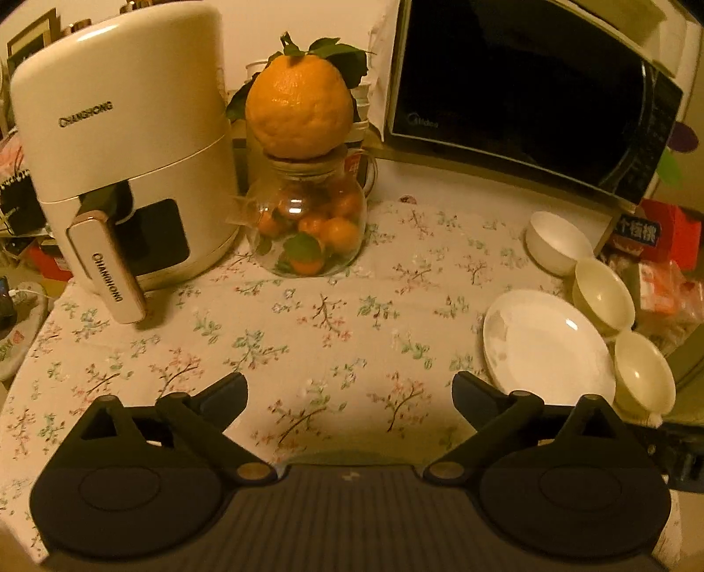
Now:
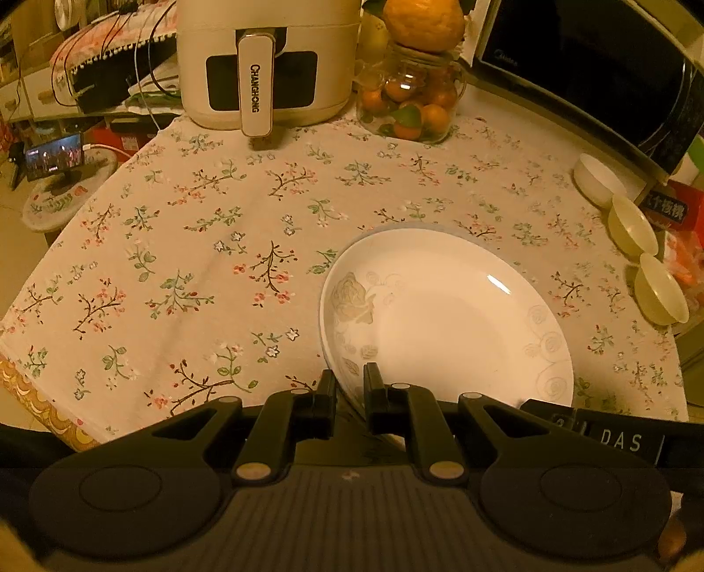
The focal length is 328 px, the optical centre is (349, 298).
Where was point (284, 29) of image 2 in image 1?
[126, 183]
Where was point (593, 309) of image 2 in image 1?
hidden
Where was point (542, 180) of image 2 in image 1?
[488, 267]
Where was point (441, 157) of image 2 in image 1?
[354, 289]
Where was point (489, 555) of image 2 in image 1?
on the gripper
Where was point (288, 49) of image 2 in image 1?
[139, 206]
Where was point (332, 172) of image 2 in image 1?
[219, 355]
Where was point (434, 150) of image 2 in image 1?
[343, 282]
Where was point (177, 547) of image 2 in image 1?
on the gripper
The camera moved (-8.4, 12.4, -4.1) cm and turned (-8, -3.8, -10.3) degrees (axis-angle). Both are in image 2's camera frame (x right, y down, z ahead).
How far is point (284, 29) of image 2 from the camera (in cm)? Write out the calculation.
In image 1: (126, 183)
Lens distortion: too large to triangulate
Depth by eye ≈ 25.3 cm
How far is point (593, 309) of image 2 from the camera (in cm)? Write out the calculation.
In image 1: hidden, so can't triangulate
Depth by eye ≈ 28.5 cm
